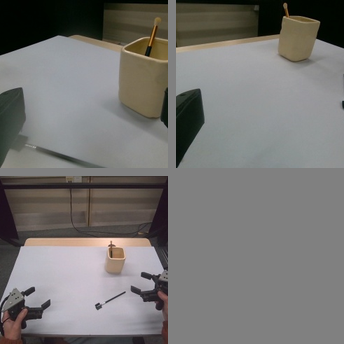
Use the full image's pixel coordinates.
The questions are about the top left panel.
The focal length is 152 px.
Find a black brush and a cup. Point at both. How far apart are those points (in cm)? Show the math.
Black brush: pixel (46, 150), depth ≈ 22.5 cm
Cup: pixel (151, 75), depth ≈ 20.9 cm
Difference in the image plane ≈ 18.6 cm
Depth difference = 22.5 − 20.9 = 1.6 cm
Distance = √(difference in the image plane² + depth difference²) = √(18.6² + 1.6²) = 18.7 cm
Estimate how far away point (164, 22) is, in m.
1.303
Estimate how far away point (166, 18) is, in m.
1.277
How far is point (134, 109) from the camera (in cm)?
26.6
